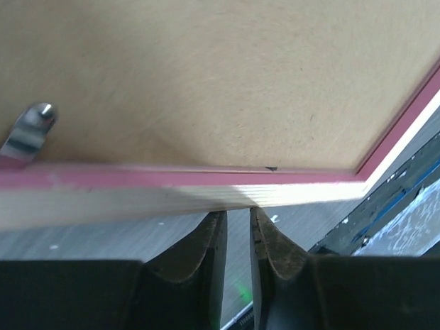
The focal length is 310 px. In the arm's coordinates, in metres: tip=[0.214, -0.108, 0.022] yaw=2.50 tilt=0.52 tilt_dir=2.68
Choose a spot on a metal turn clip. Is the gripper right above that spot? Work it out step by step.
Metal turn clip: at (26, 135)
Spot straight below the gripper: (230, 201)
Offset right in the image ≈ -0.064 m
Offset up in the image ≈ 0.064 m
Image right, in the arm's axes = (cos(yaw), sin(yaw)) = (cos(2.50), sin(2.50)) = (-0.801, 0.598)
Image up, in the arm's axes = (-sin(yaw), cos(yaw)) = (-0.598, -0.801)
Move = offset right × image right + offset up × image up = -0.064 × (-0.801, 0.598) + 0.064 × (-0.598, -0.801) = (0.013, -0.090) m
New position = tip + move = (0.214, -0.108) + (0.013, -0.090) = (0.227, -0.198) m
Length of the move = √(0.013² + (-0.090)²) = 0.091 m
Lined up (within 0.02 m)? 0.091 ≥ 0.02, so no
